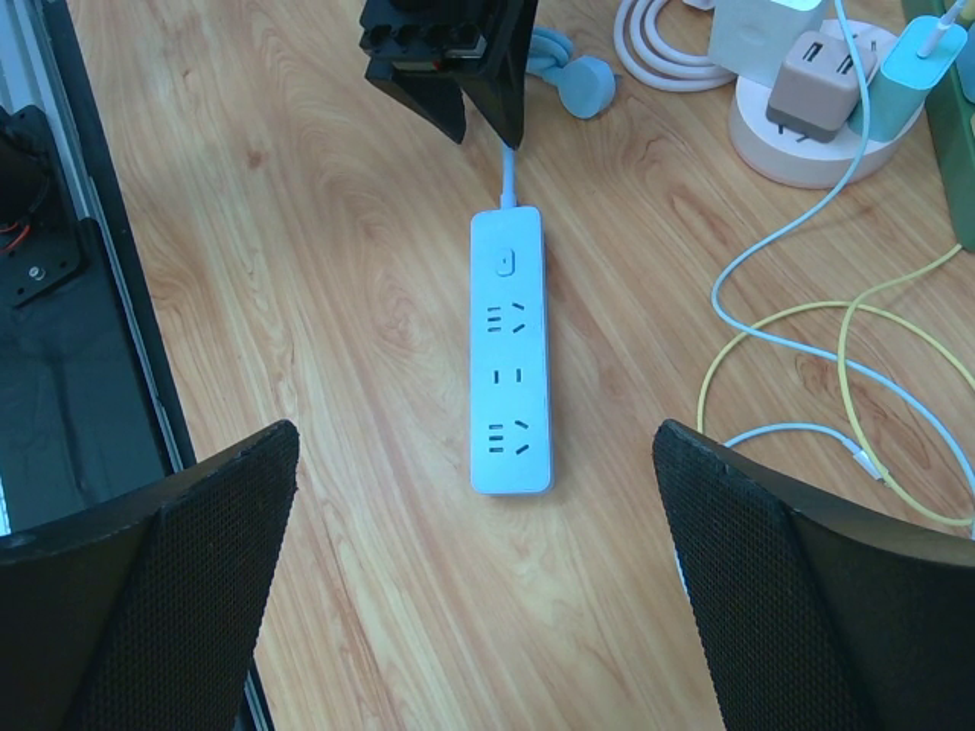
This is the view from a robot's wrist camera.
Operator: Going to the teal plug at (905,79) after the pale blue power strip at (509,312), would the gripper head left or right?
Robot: Right
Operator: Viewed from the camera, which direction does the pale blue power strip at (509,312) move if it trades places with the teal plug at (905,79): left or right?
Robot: Right
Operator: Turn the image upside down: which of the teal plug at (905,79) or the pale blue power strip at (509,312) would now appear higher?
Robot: The pale blue power strip
